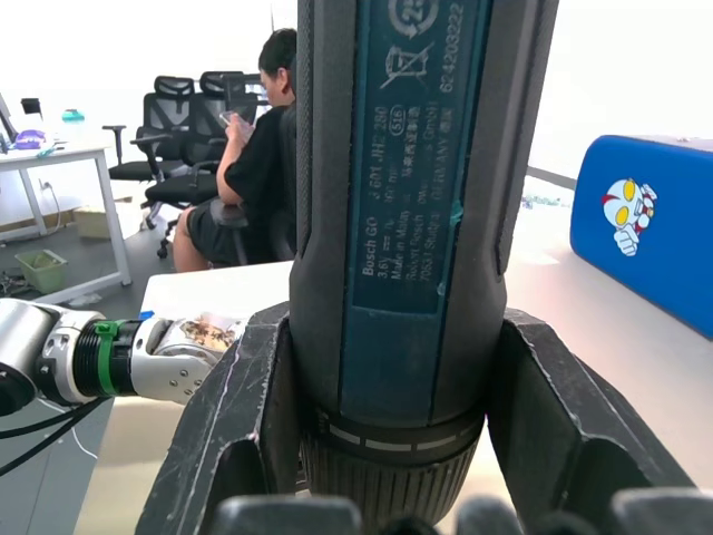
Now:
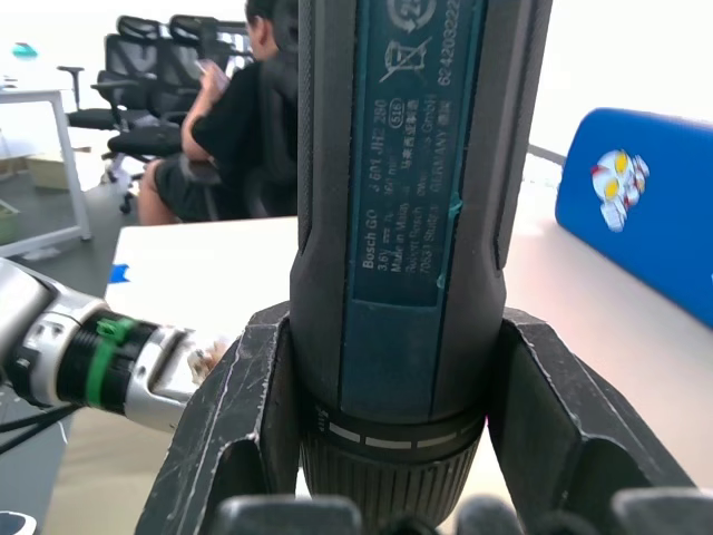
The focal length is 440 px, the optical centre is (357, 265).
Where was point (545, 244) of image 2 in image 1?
[562, 272]
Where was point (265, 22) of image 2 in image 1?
[288, 73]
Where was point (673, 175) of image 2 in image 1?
[681, 200]
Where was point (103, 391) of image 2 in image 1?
moved
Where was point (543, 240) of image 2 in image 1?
[559, 267]
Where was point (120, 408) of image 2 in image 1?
moved
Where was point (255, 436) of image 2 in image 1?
on the gripper
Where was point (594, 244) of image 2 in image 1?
[610, 271]
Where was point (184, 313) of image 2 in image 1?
hidden
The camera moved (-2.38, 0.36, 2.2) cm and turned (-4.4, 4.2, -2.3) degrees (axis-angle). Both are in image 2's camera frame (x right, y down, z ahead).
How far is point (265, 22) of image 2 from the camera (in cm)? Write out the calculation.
Same point in image 1: (288, 73)
Lens distortion: small
With the camera's turn undone = (288, 73) rotated by (4.4, -4.2, 2.3) degrees = (260, 25)
Disparity in x = 260 - 265 = -5 px, too small to triangulate
Estimated depth ~ 122.4 cm
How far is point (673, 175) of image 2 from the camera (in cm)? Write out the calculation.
Same point in image 1: (681, 200)
Lens distortion: small
With the camera's turn undone = (681, 200) rotated by (4.4, -4.2, 2.3) degrees = (640, 181)
Disparity in x = 640 - 673 = -33 px
Pixels from centre = 640 - 357 = 283 px
Depth = (focal length * move right - pixels from centre * move ahead) / disparity = (440 * (-2.38) - 283 * 2.2) / (-33) = (-1047.2 - 622.6) / (-33) = -1669.8 / (-33) = 50.6 cm
